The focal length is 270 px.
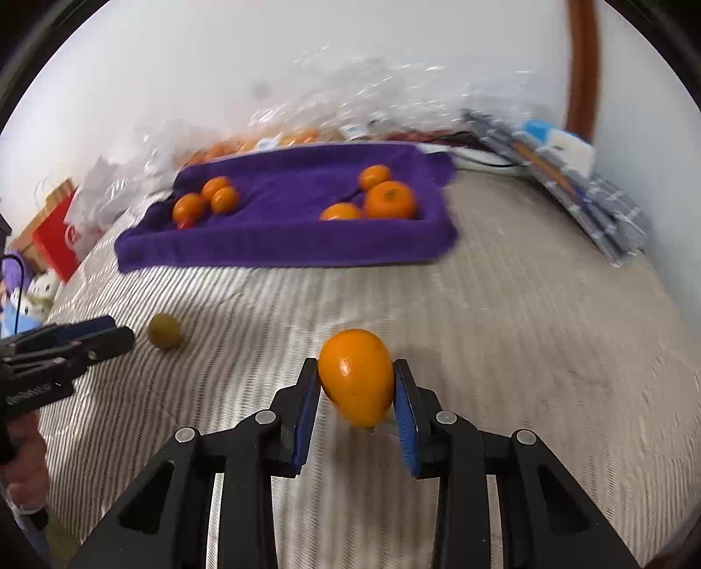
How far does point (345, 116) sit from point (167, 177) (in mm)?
323

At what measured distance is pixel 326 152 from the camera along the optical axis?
13.02 inches

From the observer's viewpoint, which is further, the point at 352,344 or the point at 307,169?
the point at 307,169

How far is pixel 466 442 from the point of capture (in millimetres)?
64

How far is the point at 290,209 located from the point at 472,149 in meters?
0.277

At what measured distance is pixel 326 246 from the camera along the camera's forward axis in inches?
7.83

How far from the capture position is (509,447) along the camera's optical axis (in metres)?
0.063

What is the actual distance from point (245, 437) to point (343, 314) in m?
0.120

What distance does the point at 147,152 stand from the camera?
12.28 inches

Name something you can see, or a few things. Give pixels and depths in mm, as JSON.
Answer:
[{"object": "oval orange fruit", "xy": [355, 376], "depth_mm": 98}]

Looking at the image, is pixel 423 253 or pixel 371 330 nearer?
pixel 371 330

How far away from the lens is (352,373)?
99 mm

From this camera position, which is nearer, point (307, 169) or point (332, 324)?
point (332, 324)

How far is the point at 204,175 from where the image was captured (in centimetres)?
33.8

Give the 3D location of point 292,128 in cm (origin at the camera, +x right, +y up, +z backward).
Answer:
(-11.2, 30.4, -40.7)

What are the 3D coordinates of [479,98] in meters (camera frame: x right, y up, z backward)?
(0.227, 0.363, -0.353)

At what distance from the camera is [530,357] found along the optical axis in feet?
0.474

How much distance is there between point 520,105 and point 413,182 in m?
0.386
